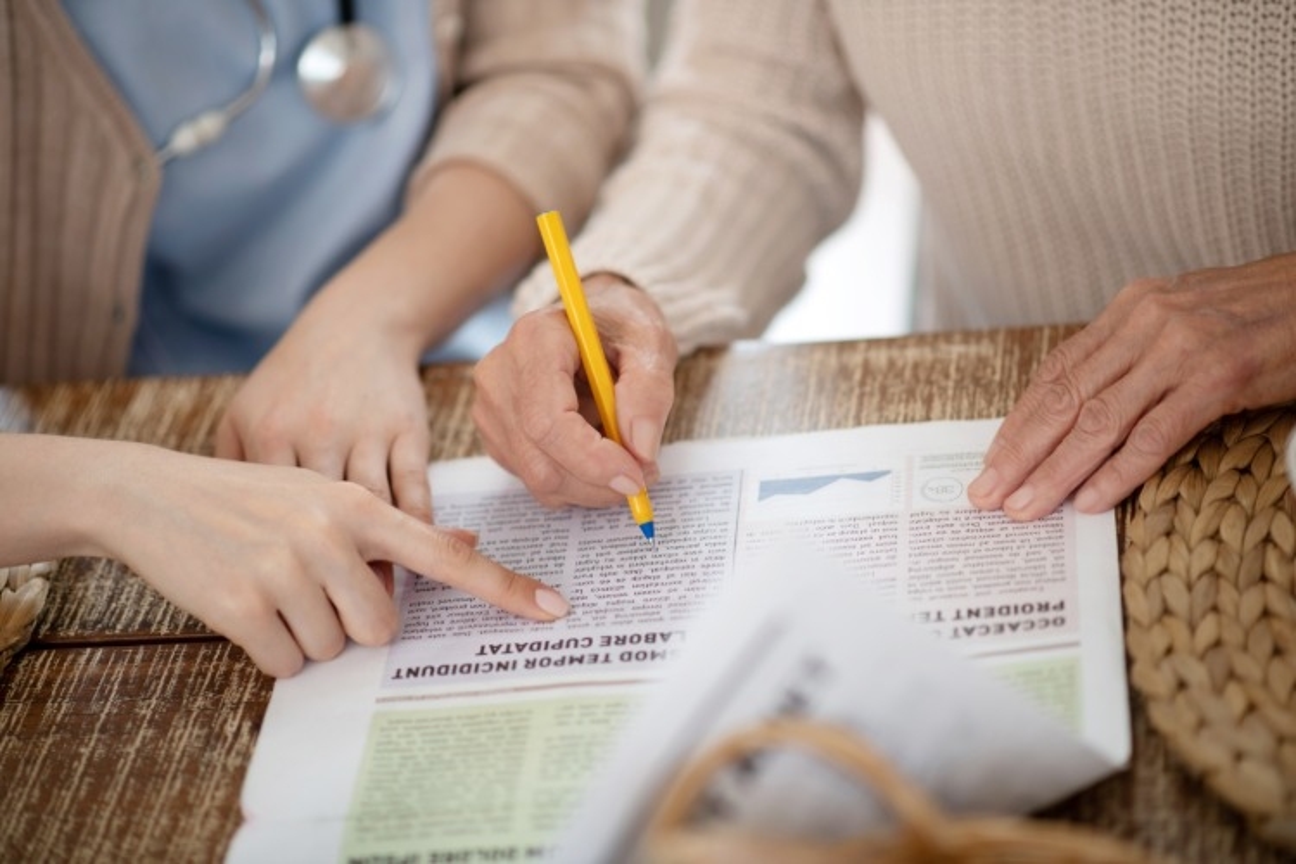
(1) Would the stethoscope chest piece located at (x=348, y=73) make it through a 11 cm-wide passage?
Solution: Yes
